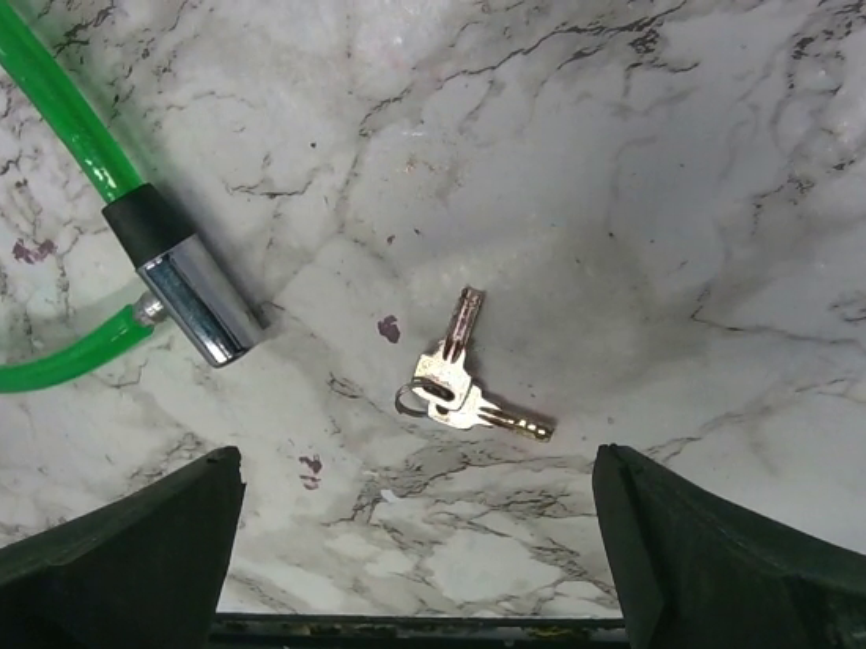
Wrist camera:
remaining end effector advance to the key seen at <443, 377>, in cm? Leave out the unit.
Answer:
4.6
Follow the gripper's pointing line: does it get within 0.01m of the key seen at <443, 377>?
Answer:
No
